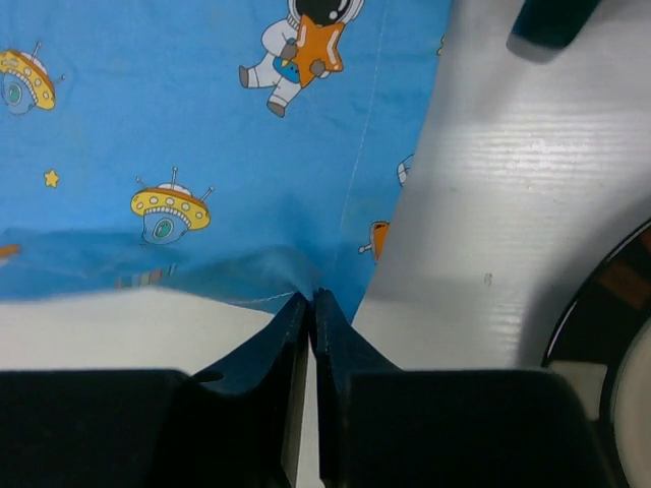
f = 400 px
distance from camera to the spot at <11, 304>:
0.28 m.
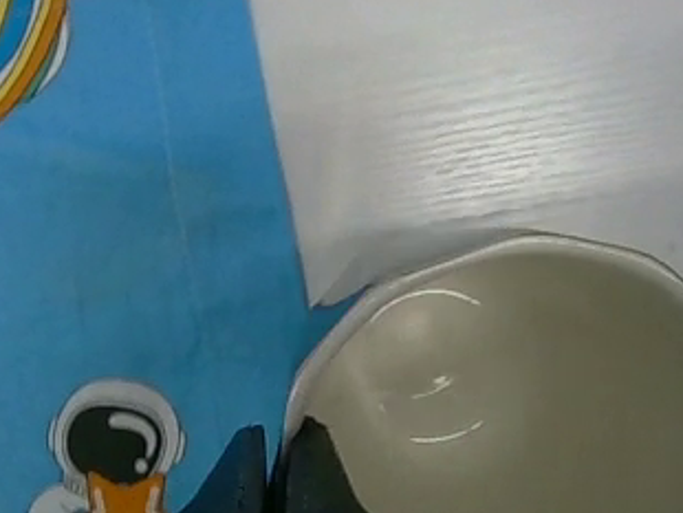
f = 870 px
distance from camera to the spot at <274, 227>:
0.25 m.
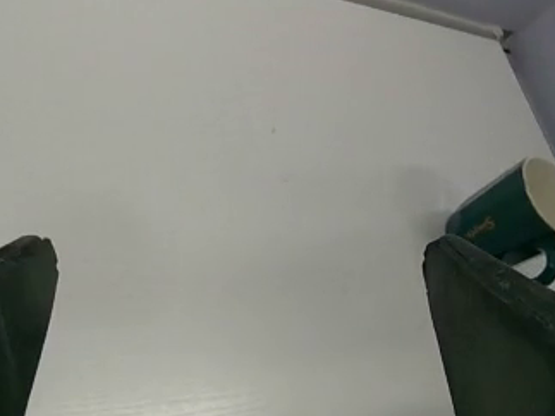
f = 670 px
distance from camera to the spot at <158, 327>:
0.45 m.
